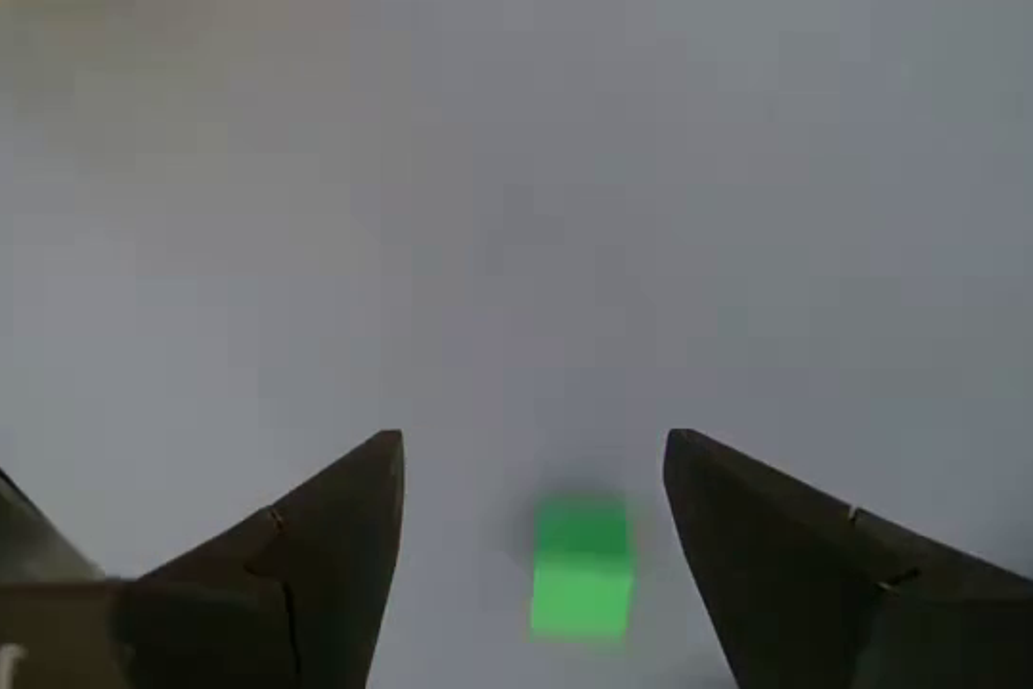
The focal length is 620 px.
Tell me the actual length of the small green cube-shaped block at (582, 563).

about 4.5cm

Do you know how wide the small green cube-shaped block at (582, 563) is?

about 3.1cm

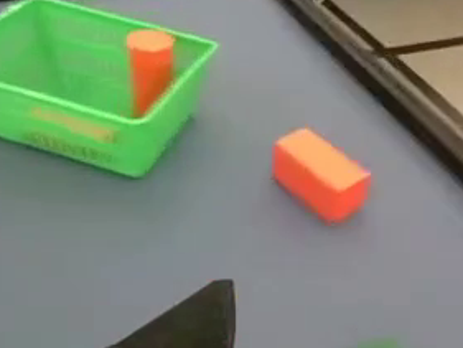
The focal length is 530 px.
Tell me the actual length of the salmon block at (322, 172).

about 6.9cm

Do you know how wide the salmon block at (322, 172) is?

about 4.3cm

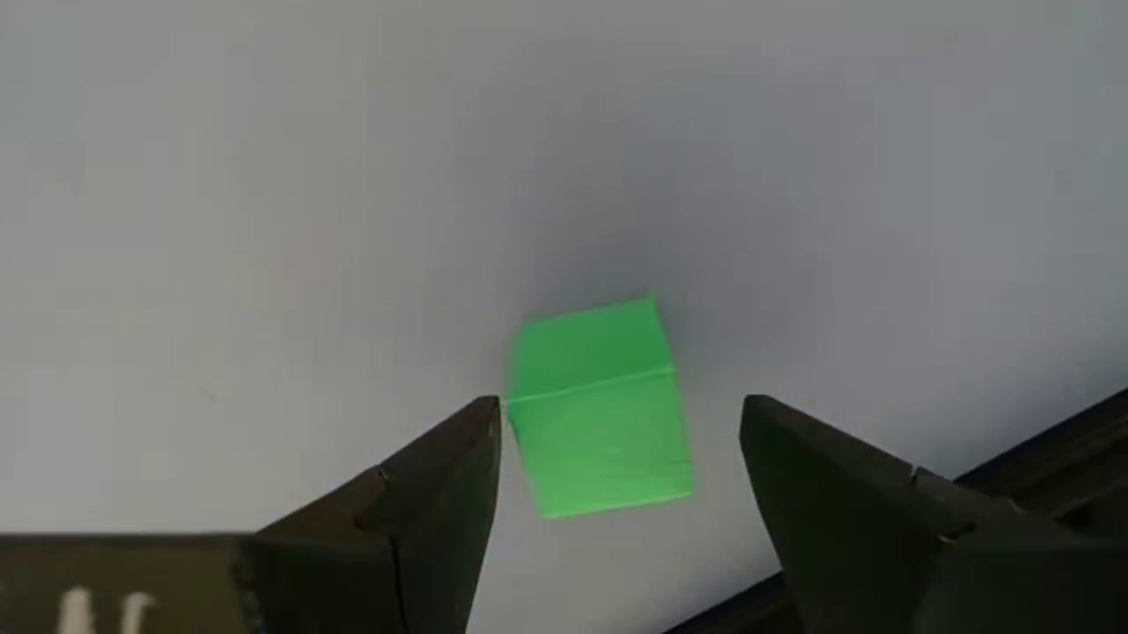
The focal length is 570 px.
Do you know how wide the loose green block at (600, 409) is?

about 3.1cm

